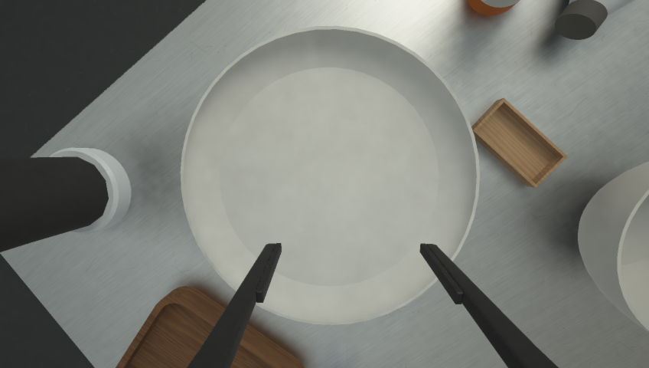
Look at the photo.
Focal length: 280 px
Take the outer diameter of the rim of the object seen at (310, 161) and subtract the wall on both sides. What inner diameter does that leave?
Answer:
27.1 cm
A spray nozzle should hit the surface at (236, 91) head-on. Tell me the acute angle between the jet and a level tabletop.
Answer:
59°
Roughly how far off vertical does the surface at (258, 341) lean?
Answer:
0°
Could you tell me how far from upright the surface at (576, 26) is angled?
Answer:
0°
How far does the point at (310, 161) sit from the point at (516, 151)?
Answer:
20.0 cm
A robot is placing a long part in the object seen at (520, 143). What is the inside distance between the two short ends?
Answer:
7.5 cm
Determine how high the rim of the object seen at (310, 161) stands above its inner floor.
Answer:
2.4 cm
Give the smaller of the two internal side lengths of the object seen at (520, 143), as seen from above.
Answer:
3.4 cm
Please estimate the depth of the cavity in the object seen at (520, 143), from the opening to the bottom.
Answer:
1.0 cm
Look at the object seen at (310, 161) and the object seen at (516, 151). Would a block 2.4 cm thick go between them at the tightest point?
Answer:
no
